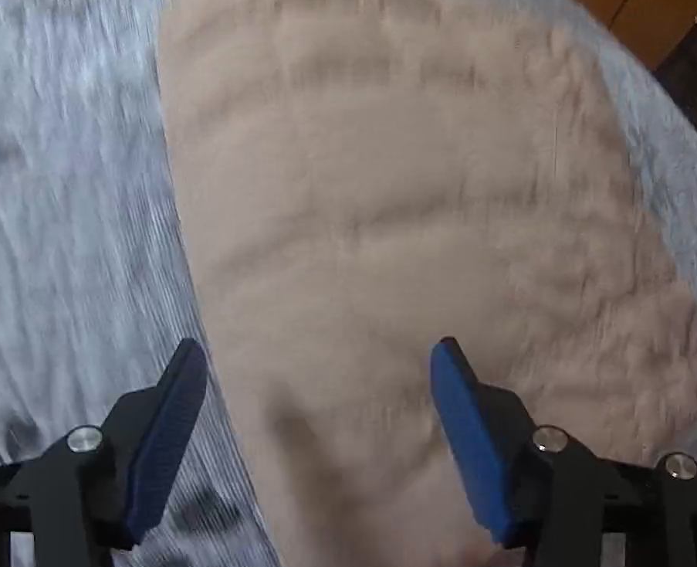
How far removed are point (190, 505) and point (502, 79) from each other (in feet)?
0.762

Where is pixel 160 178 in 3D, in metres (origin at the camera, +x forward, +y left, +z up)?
(0.222, 0.095, 0.052)

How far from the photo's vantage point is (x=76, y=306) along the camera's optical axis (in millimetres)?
176

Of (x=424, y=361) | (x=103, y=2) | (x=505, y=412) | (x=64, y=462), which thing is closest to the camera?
(x=64, y=462)

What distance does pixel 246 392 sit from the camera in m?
0.147

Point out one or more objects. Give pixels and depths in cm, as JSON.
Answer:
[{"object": "beige quilted garment", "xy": [395, 205], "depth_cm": 16.3}]

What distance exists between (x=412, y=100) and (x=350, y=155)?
43 mm

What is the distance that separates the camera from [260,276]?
0.156 metres

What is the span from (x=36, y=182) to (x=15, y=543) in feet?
0.554

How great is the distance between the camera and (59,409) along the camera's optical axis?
0.509ft

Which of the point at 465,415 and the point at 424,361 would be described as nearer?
the point at 465,415

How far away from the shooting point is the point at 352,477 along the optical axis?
134 mm

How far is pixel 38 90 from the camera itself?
0.225 m

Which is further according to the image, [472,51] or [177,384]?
[472,51]

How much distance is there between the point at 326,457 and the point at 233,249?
0.251 ft

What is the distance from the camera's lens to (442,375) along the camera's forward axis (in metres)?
0.116

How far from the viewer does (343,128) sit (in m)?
0.172

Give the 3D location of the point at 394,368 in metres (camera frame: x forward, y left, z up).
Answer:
(0.142, -0.014, -0.026)
